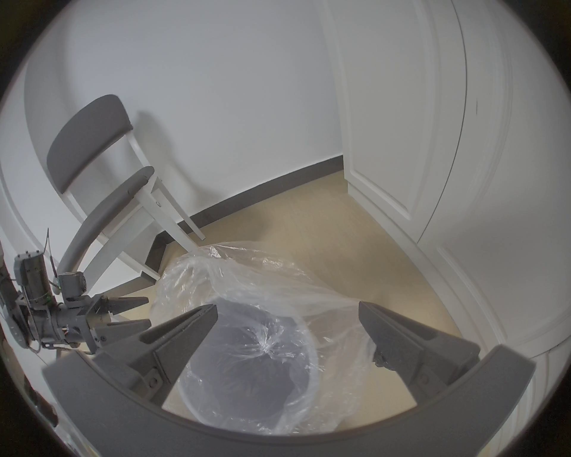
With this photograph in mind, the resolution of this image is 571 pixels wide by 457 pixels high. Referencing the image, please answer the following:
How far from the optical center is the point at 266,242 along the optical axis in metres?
0.613

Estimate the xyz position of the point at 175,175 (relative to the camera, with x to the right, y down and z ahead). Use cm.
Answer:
(-51.2, -24.9, 59.8)

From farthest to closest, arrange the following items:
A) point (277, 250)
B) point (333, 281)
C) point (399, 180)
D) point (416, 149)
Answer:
point (277, 250) > point (333, 281) > point (399, 180) > point (416, 149)

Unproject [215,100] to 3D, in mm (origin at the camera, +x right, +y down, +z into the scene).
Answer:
(-275, -503, 455)

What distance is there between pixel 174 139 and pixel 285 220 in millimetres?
603

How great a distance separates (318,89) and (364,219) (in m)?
0.594

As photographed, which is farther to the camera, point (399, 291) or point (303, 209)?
point (303, 209)

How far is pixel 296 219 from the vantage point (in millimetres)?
655

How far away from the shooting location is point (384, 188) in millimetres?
399

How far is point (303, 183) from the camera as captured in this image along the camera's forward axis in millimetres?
816

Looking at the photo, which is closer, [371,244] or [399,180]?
[399,180]

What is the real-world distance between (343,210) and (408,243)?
11.50 inches

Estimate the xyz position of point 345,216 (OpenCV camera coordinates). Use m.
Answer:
(0.242, -0.054, 0.596)

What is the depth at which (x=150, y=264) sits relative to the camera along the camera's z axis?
0.634 metres

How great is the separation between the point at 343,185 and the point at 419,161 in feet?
1.630

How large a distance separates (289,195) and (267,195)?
115mm

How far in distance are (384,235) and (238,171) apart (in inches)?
26.58

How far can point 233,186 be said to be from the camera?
72.6cm

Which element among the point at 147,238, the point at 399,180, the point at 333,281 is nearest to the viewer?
the point at 399,180

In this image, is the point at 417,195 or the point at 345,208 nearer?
the point at 417,195

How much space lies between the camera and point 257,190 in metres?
0.772

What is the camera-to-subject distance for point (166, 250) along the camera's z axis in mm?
771

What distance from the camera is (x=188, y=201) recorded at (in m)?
0.698
